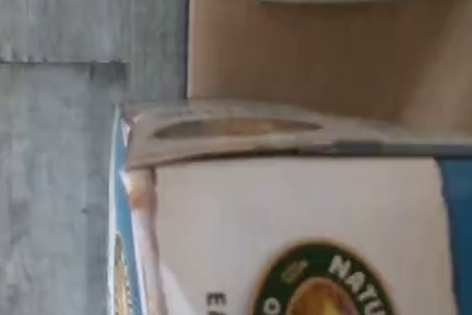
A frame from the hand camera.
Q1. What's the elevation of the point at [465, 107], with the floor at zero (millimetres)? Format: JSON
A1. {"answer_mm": 79}

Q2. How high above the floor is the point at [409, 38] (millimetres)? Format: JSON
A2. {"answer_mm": 79}

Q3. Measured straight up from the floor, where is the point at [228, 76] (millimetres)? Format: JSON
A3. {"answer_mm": 79}

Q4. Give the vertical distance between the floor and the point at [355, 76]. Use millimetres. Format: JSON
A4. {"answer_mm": 79}

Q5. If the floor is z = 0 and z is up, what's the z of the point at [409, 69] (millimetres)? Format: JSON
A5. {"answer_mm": 79}

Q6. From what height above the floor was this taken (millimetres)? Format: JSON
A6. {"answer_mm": 416}

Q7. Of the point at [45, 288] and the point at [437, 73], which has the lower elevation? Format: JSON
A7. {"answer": "point at [45, 288]"}

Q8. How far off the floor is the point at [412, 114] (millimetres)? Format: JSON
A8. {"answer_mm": 79}

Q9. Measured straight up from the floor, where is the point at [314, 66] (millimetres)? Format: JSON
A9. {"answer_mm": 79}

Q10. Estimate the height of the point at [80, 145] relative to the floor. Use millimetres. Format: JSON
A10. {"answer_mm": 0}

